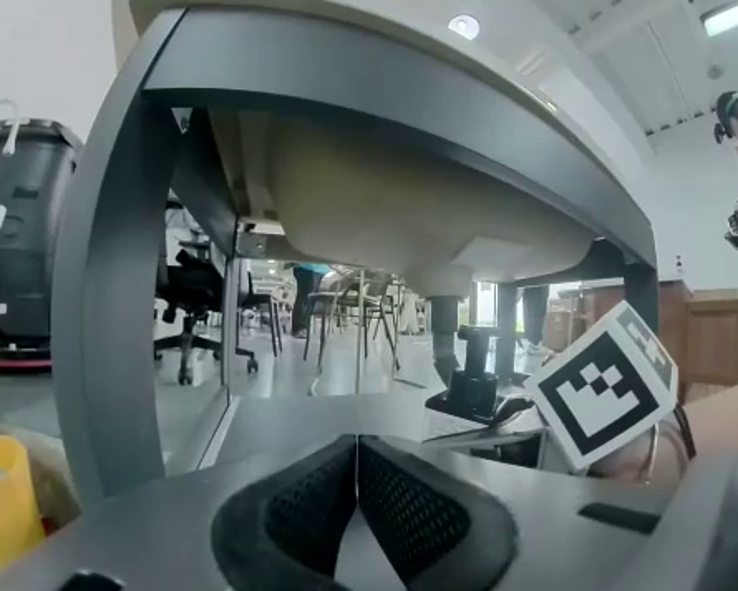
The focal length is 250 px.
- Looking at this photo, what's the depth of the surface at (x=413, y=102)?
- Roughly 0.115 m from the viewpoint.
- Of the surface at (x=239, y=427) and the surface at (x=266, y=85), is the latter farther from the camera? Reply YES or NO.
- NO.
- How far into the scene is the surface at (x=536, y=385), counting from the camera?
- It's 0.133 m away.
- Estimate depth: the surface at (x=357, y=201).
- Its depth is about 0.206 m.
